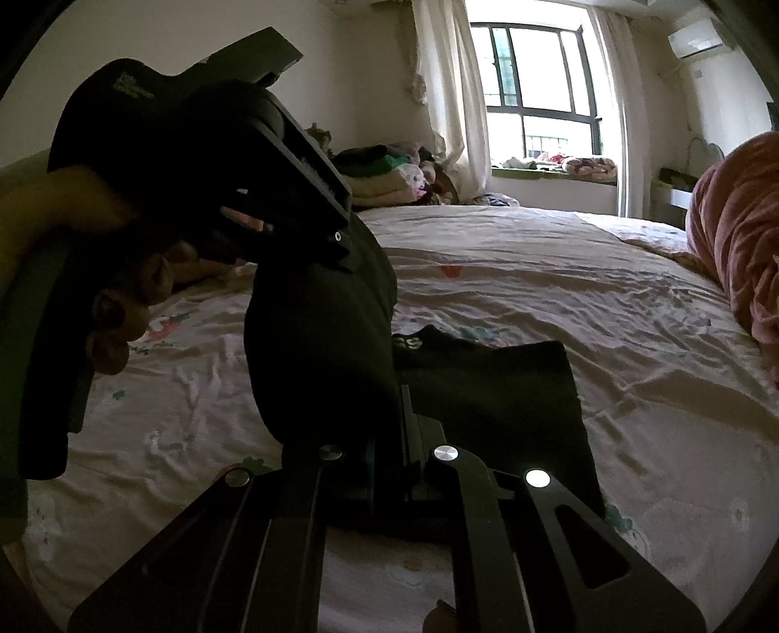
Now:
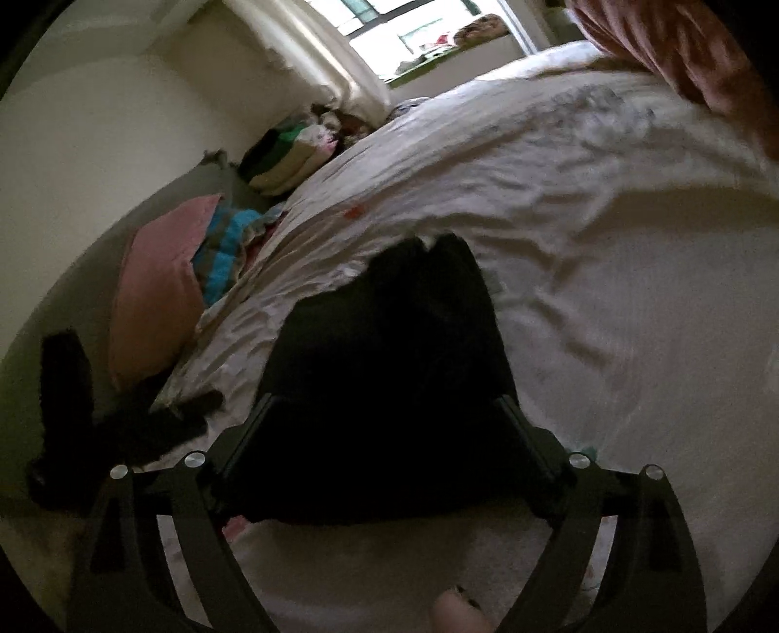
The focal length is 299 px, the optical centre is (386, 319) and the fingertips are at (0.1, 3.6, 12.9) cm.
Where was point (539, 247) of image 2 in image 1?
[613, 384]
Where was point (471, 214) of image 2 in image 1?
[566, 333]
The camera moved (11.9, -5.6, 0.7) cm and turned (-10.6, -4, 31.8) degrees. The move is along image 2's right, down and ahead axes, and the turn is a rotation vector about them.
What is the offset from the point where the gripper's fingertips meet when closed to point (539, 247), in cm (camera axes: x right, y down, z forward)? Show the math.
Match in image 1: (613, 384)
Lens distortion: too large to triangulate
Estimated depth ≈ 21.6 cm
Right of the camera ≈ 12.4 cm
Down from the camera ≈ -5.9 cm
Offset = (right, down, depth) - fingertips = (12.4, -5.9, 21.6) - (0.1, 3.6, 12.9) = (12.3, -9.5, 8.7) cm
Between the fingers? no
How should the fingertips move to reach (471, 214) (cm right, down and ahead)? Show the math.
Match in image 1: (566, 333)
Lens distortion: too large to triangulate
Estimated depth ≈ 29.4 cm
Right of the camera ≈ 8.9 cm
Down from the camera ≈ -11.1 cm
Offset = (right, down, depth) - fingertips = (8.9, -11.1, 29.4) - (0.1, 3.6, 12.9) = (8.8, -14.7, 16.5) cm
Between the fingers? no
